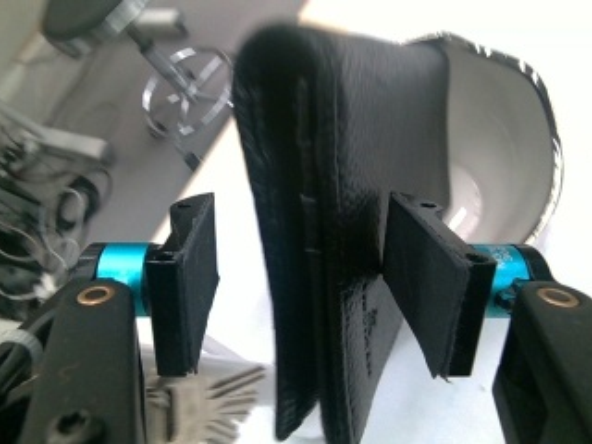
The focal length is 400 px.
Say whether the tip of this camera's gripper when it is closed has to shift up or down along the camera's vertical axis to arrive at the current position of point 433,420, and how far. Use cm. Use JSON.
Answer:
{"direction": "down", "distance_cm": 10.7}

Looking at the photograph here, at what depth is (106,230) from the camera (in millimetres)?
1338

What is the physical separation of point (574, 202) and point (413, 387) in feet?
0.484

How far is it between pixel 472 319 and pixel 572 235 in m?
0.212

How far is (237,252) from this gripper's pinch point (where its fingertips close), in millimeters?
216

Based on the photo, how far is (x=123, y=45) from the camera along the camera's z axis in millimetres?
1686

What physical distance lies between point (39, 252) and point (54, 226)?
0.351 feet

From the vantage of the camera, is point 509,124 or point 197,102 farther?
point 197,102

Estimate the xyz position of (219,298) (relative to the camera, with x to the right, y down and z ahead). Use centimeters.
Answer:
(-6.1, 6.1, 31.4)

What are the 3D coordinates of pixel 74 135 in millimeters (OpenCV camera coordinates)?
(-838, -326, 1457)

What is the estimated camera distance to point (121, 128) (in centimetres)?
149.7

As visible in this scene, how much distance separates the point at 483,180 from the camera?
10.26 inches

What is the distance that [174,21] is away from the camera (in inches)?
58.97

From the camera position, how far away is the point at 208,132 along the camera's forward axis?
1281 millimetres

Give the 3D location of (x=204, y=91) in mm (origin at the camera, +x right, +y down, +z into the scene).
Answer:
(-310, -439, 1331)

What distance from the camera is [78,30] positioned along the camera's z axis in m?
0.808

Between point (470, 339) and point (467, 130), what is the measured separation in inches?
7.75

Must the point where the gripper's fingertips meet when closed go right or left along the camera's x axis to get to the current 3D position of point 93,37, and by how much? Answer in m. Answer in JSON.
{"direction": "left", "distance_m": 0.433}

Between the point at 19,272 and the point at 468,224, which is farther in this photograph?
the point at 19,272

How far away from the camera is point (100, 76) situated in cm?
167.1

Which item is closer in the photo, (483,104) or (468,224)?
(483,104)

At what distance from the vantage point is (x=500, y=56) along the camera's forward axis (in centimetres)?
20.5

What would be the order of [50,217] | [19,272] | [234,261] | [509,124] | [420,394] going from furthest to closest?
[50,217] → [19,272] → [234,261] → [420,394] → [509,124]

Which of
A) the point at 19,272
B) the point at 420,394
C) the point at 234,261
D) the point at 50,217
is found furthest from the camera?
the point at 50,217

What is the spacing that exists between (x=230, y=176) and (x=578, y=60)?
26.8cm

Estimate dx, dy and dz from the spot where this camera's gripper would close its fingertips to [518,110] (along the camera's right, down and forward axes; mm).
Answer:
(112, -65, 98)

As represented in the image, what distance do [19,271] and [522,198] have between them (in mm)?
1512
